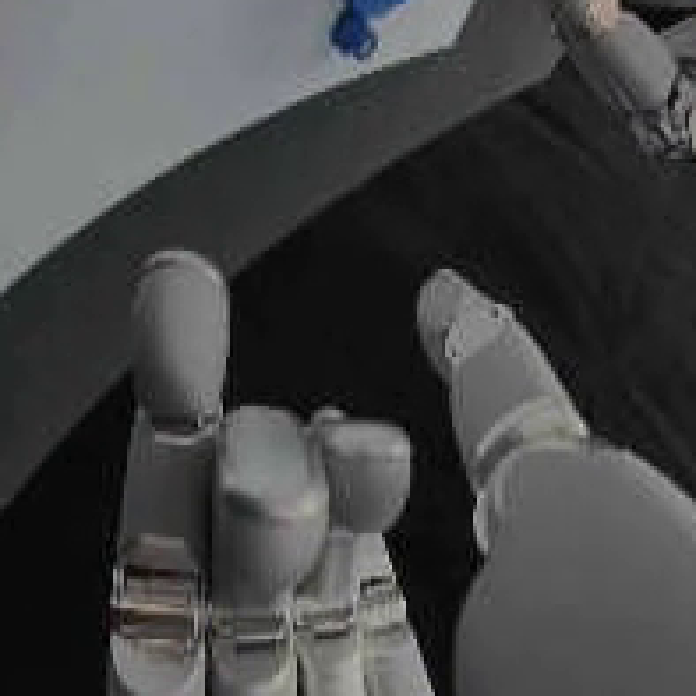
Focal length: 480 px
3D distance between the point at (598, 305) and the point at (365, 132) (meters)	0.892
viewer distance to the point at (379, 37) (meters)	0.307
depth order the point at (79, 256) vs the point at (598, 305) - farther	point at (598, 305)
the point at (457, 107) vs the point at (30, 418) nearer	point at (30, 418)
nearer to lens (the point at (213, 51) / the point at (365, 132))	point at (213, 51)
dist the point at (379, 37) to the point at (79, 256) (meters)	0.210
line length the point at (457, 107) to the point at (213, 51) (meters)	0.406
